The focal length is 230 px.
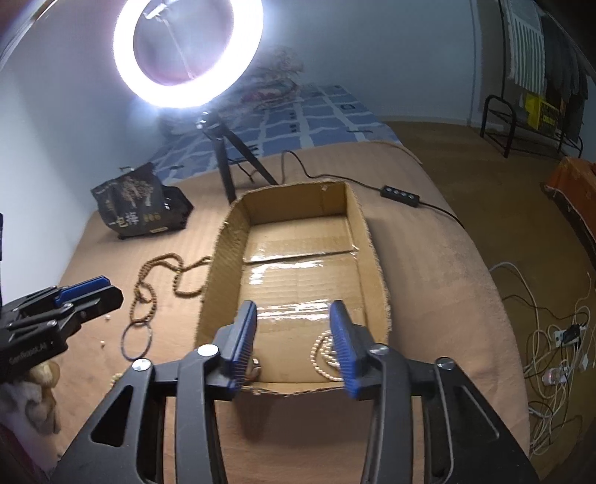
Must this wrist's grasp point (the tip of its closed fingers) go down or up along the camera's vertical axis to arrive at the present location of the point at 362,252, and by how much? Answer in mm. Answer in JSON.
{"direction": "up", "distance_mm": 31}

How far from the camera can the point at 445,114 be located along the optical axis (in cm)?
128.9

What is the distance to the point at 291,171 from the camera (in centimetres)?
47.4

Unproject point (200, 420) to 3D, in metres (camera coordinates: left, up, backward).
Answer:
(0.024, -0.045, -0.044)

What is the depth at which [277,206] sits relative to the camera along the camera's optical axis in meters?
0.345

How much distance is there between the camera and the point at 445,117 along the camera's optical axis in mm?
1308

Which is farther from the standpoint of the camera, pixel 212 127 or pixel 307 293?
pixel 212 127

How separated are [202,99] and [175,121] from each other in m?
0.903

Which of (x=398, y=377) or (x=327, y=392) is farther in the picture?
(x=327, y=392)

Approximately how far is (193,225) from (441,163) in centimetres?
121.3

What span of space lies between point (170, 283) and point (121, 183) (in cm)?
23.5

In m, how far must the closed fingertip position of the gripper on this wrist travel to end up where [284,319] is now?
0.134

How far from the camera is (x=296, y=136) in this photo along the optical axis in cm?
63.6

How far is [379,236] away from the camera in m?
0.315

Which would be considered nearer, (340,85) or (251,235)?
(251,235)

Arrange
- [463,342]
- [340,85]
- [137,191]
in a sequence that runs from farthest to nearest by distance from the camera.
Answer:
[340,85] > [137,191] > [463,342]

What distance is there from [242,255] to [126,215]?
0.311m

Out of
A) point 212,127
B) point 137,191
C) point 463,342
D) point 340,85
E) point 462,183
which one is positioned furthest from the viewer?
point 340,85

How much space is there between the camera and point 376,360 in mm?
72

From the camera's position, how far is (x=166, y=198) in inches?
14.52

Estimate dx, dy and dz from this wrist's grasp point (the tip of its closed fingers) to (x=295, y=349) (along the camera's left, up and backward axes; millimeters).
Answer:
(-1, -71, -98)

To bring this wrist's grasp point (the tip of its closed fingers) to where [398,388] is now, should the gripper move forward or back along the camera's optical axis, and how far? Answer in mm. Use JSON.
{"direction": "back", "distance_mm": 74}

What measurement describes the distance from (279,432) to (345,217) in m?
0.298

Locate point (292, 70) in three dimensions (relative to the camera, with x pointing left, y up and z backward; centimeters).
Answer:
(0.2, 79.8, -80.6)

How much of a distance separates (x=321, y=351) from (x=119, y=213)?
1.604ft

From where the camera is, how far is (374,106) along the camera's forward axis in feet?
4.381

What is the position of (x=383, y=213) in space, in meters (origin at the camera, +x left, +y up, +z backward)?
(-0.143, 0.055, -0.343)
